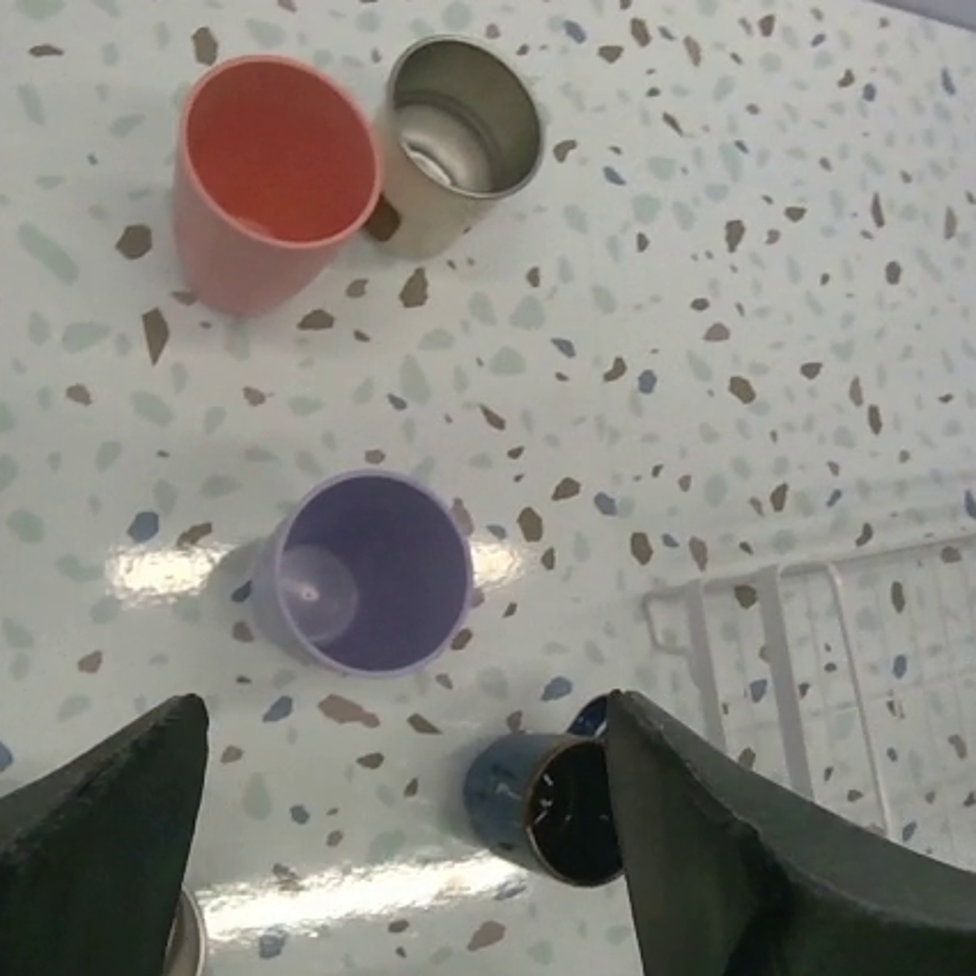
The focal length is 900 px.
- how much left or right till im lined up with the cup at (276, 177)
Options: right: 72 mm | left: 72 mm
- left: 72 mm
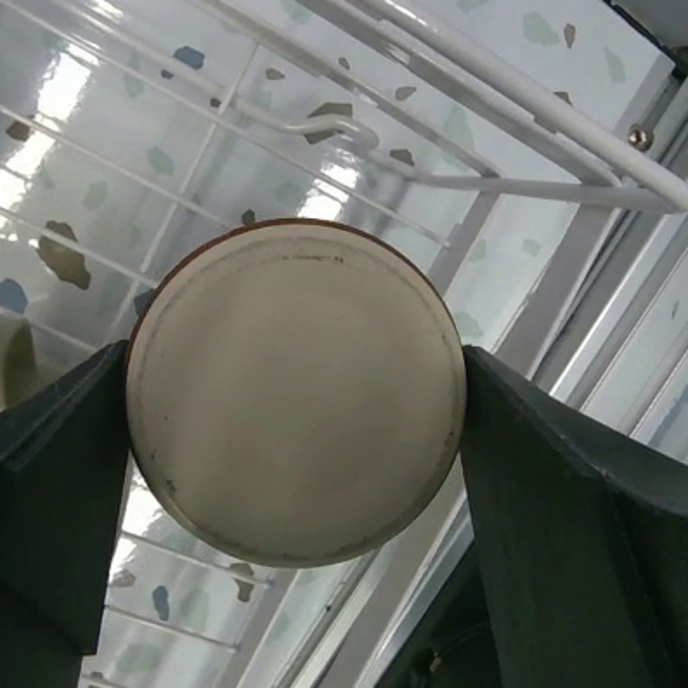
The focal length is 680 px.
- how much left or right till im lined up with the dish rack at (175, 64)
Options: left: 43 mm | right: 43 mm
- left: 43 mm
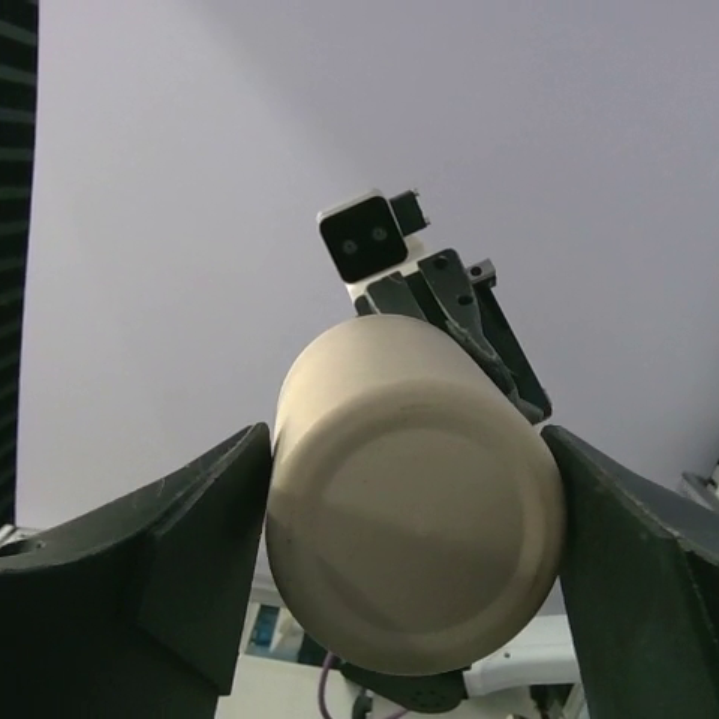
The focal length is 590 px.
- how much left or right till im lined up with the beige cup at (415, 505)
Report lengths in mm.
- Right: 2 mm.
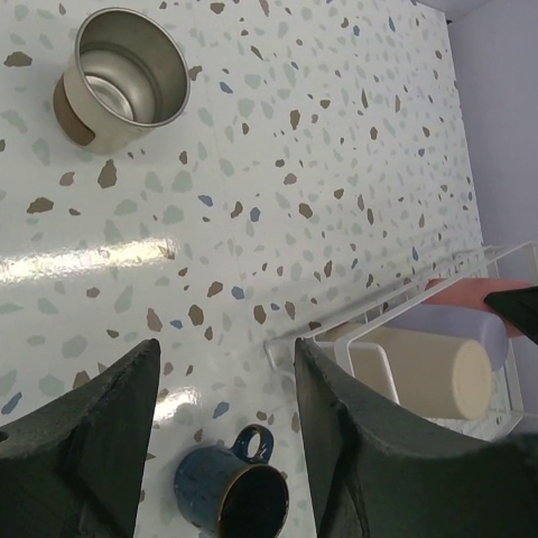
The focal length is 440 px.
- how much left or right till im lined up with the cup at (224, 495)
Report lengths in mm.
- Left: 11 mm.
